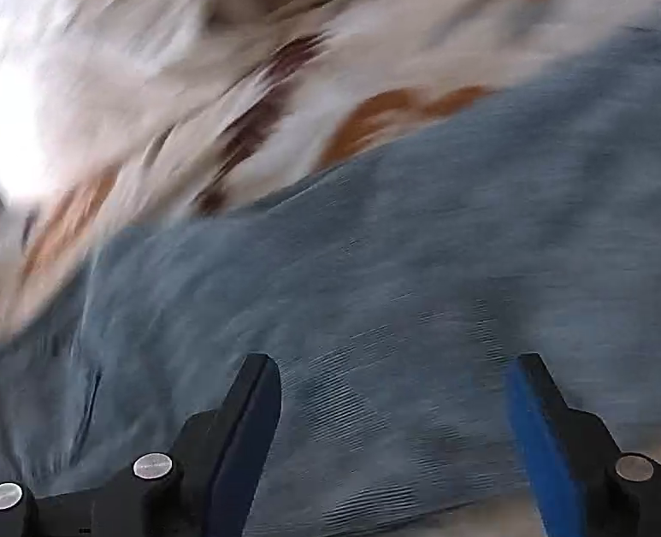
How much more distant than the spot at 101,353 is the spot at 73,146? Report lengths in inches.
7.1 in.
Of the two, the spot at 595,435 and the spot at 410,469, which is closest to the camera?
The spot at 595,435.
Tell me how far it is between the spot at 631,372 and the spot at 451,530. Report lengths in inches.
3.3 in.
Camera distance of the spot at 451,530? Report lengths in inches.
6.6 in.
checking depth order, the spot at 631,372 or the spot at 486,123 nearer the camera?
The spot at 631,372.
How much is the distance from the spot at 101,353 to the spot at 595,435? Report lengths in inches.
10.4 in.
